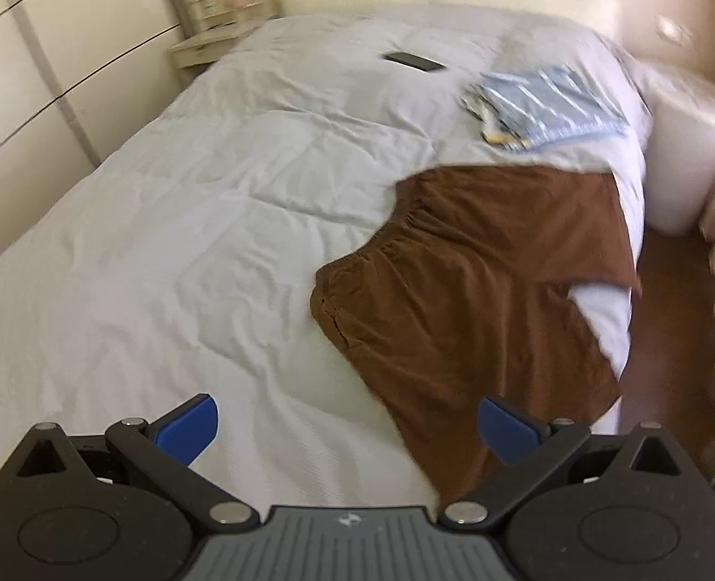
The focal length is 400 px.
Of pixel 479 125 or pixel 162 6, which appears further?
pixel 162 6

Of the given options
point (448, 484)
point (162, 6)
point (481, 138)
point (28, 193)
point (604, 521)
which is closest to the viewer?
point (604, 521)

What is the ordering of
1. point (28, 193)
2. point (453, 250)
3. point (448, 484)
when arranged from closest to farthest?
point (448, 484) < point (453, 250) < point (28, 193)

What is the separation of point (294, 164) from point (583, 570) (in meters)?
0.84

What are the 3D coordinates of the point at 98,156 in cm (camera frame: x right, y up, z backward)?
(-148.3, 78.1, -181.4)

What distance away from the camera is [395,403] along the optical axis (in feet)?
1.31

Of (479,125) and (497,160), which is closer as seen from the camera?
(497,160)

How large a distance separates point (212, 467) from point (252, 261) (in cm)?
34.1

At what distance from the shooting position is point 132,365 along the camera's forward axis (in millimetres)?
508

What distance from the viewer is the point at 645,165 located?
1.05 meters

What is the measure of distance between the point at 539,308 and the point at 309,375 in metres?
0.30

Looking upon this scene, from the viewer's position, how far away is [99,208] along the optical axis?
86.3 cm

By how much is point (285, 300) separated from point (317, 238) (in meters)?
0.14

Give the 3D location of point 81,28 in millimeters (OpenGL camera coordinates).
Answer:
(-1496, 1453, -1385)

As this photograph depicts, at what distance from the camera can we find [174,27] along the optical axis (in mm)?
1901

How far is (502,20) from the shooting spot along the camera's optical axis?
1.05 m

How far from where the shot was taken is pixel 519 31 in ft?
3.23

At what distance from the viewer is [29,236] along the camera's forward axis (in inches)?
35.04

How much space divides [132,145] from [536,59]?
127.8 centimetres

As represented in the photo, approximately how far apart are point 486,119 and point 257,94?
0.66m

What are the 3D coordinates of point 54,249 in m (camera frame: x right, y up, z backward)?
(-0.772, 0.112, -0.782)

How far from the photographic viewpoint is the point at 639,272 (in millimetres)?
1085

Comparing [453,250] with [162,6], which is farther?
[162,6]
